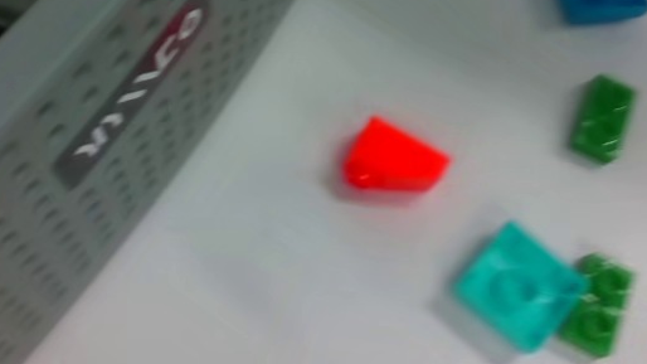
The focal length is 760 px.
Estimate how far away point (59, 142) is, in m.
0.156
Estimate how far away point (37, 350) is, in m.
0.248
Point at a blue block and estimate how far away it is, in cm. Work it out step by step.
Position in the image: (517, 285)
Edges: (491, 325), (551, 253)
Size in pixels = sqrt((551 - 491)**2 + (325 - 253)**2) = 94 px
Physical size ~ 3.3 cm
Depth = focal length * physical size / size in pixels = 760 * 3.3 / 94 = 26.7 cm
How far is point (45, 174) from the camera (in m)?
0.159
